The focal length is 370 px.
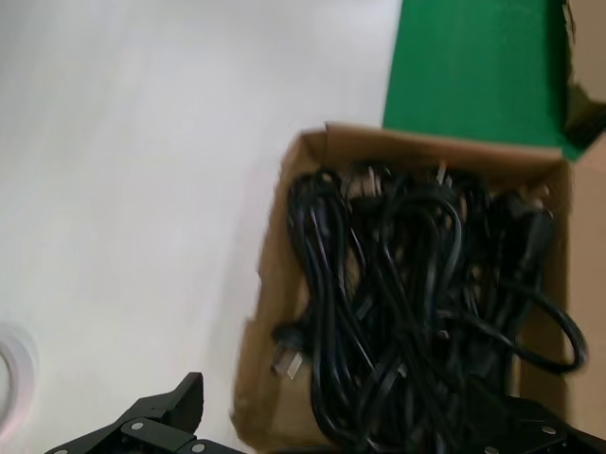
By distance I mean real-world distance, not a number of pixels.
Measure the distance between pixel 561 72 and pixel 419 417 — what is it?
33.6 centimetres

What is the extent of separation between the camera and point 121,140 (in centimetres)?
35.7

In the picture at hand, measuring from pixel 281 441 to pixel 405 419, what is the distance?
0.096 meters

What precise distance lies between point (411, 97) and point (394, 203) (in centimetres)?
14.2

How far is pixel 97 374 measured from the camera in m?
0.301

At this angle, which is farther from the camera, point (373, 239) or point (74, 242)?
point (74, 242)

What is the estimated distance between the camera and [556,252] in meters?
0.259

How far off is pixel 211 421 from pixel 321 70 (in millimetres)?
329

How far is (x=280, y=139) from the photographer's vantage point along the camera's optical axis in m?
0.348

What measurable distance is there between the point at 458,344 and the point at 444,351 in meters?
0.011

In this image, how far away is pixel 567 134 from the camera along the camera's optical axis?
0.327 metres

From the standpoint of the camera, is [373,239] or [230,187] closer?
[373,239]

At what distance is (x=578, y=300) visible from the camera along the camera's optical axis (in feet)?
0.803

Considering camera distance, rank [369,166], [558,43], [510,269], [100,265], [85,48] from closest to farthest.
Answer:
[510,269]
[369,166]
[100,265]
[558,43]
[85,48]

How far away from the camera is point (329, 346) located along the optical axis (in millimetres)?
247

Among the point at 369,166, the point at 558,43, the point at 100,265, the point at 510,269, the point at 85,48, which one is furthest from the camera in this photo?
the point at 85,48

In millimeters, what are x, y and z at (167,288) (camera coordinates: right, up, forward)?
(-118, -50, 317)

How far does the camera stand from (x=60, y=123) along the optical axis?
1.200 feet

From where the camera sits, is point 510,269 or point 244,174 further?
point 244,174

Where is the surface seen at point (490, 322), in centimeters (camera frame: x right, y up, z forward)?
(13.2, -6.6, 26.3)

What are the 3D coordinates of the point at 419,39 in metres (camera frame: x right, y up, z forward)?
(0.114, 0.189, 0.366)

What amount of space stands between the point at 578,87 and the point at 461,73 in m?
0.097

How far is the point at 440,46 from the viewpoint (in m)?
0.362
